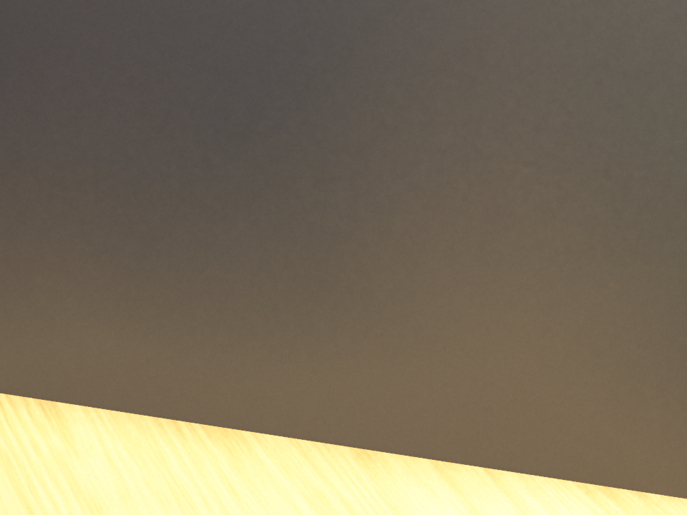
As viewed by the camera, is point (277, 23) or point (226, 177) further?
point (226, 177)

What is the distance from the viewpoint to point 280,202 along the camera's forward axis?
0.963 ft

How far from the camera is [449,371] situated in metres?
0.319

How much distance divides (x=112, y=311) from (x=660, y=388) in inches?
7.02

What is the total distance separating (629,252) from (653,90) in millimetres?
50

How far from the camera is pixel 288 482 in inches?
13.24

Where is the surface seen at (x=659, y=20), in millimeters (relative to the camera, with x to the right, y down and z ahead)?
(76, -57, 239)

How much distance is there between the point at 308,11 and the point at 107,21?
0.057 meters

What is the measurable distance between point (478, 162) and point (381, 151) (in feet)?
0.089

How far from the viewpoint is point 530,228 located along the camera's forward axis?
0.281m

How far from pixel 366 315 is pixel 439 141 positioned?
6.8 centimetres

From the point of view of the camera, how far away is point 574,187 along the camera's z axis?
0.887ft

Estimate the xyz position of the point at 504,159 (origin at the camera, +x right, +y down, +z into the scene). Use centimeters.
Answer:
(4.4, -2.6, 27.0)

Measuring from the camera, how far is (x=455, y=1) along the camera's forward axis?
0.809ft

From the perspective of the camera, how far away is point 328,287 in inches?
12.16

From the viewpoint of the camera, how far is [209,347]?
33.5 centimetres

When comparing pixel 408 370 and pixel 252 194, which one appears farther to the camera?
pixel 408 370

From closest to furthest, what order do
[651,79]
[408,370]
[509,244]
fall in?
[651,79] → [509,244] → [408,370]

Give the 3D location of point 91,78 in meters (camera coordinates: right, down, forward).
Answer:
(-0.071, -0.051, 0.282)

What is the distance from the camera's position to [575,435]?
0.324m

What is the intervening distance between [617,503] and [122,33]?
216mm

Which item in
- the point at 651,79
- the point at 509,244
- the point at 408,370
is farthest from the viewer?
the point at 408,370
